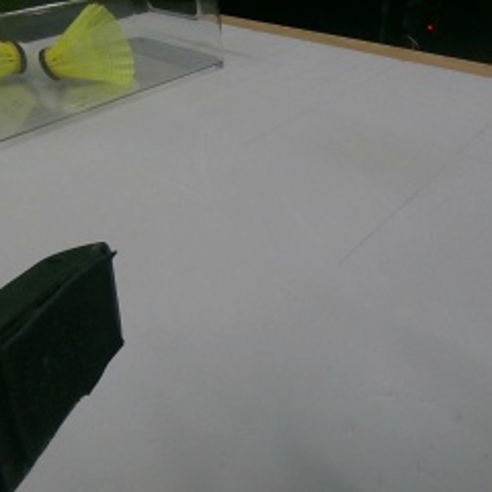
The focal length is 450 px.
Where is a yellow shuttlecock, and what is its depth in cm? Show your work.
Pixel: (89, 56)
Edges: (67, 31), (116, 83)
Span in pixels = √((116 − 67)² + (83 − 31)²) = 71 px
True span ≈ 5.2 cm
Distance from the camera = focal length × true span / span in pixels = 450 × 5.2 / 71 = 33.0 cm
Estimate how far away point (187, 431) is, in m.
0.147
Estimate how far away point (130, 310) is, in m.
0.188
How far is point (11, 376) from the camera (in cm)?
6.1
